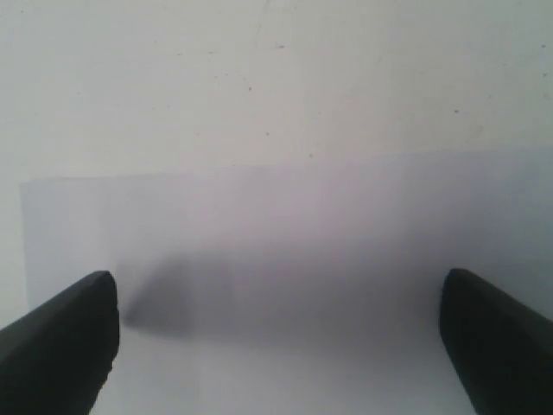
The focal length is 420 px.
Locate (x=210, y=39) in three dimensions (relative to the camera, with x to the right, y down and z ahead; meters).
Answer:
(-0.021, -0.049, 0.141)

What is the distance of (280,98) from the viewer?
5.47 inches

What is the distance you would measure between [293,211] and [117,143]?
6.1cm

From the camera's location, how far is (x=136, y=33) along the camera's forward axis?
14.1cm

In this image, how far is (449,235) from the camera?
0.128 metres

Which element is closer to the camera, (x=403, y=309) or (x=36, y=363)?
(x=36, y=363)

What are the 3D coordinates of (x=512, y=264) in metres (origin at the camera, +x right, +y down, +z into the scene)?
(0.070, 0.022, 0.126)

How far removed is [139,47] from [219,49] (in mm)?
26

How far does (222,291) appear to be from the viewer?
5.26 inches

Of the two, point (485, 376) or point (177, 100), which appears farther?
point (177, 100)

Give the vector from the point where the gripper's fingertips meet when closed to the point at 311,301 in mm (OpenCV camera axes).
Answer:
(10, 3, 11)

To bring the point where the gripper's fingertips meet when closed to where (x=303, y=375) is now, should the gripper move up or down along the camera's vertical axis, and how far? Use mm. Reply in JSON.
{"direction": "down", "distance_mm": 25}

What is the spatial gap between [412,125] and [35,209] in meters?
0.124

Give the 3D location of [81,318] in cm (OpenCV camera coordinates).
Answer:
(-4.4, 3.0, 9.9)

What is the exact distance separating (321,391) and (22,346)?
3.32 inches

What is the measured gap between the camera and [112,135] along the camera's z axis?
0.459ft

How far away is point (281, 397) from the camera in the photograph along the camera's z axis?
129mm

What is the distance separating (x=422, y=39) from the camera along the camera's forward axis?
0.450ft

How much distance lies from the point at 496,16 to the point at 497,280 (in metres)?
0.082

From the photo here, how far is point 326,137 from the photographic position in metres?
0.138

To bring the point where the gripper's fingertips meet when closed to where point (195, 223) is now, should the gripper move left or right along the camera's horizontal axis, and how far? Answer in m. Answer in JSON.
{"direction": "left", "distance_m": 0.027}

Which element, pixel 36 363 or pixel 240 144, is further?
pixel 240 144

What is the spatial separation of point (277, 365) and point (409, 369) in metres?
0.039

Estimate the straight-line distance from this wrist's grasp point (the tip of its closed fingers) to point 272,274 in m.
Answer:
0.015

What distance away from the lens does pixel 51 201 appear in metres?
0.140
